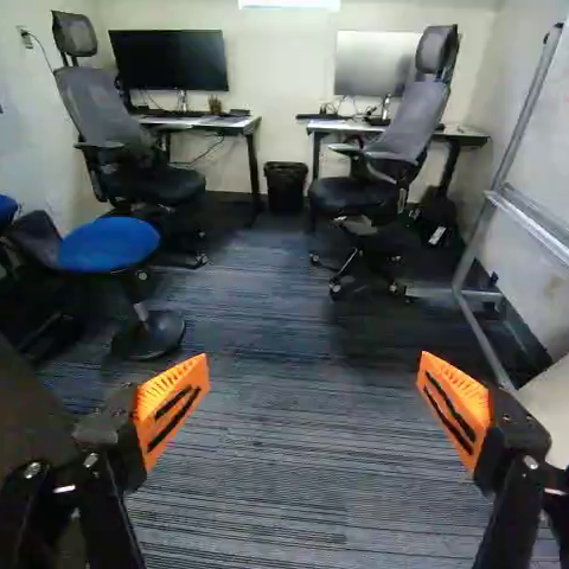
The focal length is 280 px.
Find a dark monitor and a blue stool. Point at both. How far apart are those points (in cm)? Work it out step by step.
Dark monitor: at (154, 58), depth ≈ 201.1 cm
Blue stool: at (110, 245), depth ≈ 98.3 cm
Offset across the image ≈ 160.8 cm
Depth offset = 201.1 − 98.3 = 102.8 cm
Straight-line distance = √(offset across the image² + depth offset²) = √(160.8² + 102.8²) = 190.9 cm
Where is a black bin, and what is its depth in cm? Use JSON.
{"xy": [287, 177], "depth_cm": 245.7}
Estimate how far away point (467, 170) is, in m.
2.167
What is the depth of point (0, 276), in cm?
161.5
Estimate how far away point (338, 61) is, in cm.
200.6
